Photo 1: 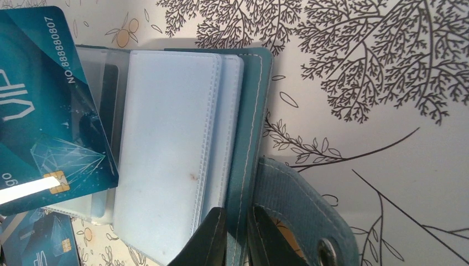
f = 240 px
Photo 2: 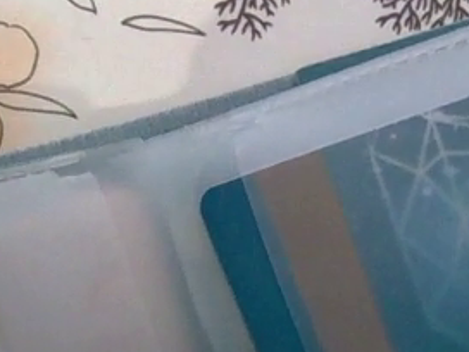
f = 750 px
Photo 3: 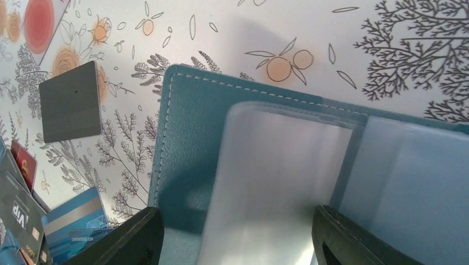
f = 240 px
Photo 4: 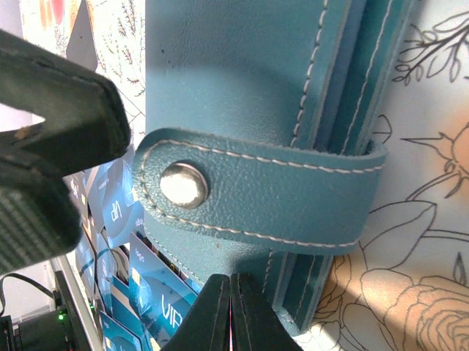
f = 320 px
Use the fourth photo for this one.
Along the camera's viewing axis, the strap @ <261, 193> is 0.059 metres out.
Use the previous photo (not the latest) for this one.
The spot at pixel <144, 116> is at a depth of 0.146 metres.
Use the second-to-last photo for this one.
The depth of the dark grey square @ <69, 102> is 0.186 metres.
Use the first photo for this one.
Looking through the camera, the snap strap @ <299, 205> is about 0.085 metres away.
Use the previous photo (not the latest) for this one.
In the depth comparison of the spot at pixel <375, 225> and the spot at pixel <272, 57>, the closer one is the spot at pixel <375, 225>.
